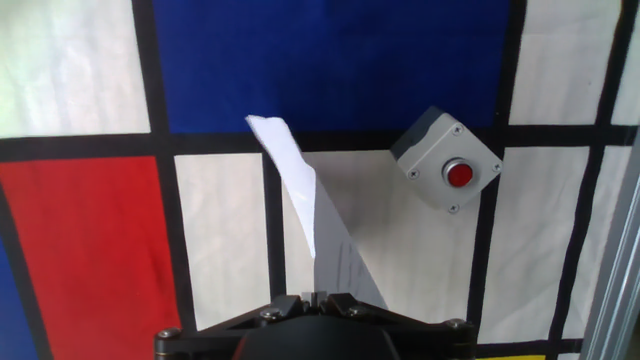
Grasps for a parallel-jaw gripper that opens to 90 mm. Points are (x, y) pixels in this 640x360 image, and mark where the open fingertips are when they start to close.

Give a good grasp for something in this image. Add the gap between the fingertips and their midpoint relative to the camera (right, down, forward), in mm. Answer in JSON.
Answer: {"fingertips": [[421, 197], [481, 132]], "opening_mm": 90, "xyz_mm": [133, -10, 469]}

